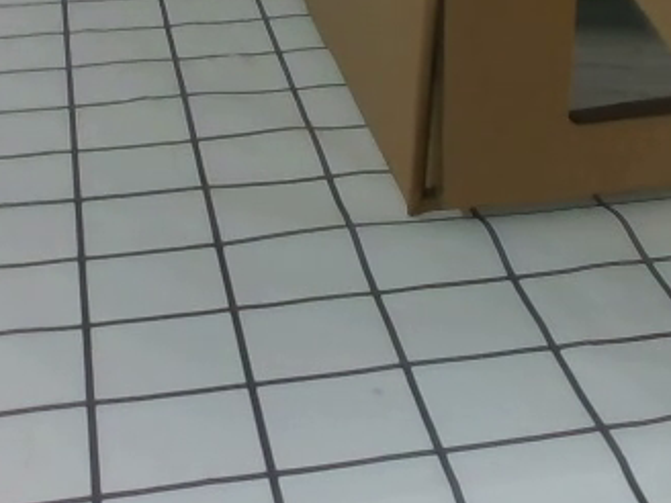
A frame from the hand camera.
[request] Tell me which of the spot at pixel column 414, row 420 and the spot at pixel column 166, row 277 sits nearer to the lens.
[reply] The spot at pixel column 414, row 420 is closer.
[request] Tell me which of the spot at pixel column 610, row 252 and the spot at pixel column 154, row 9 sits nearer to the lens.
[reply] The spot at pixel column 610, row 252 is closer.
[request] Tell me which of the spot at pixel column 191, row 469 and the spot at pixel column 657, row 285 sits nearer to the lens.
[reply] The spot at pixel column 191, row 469 is closer.
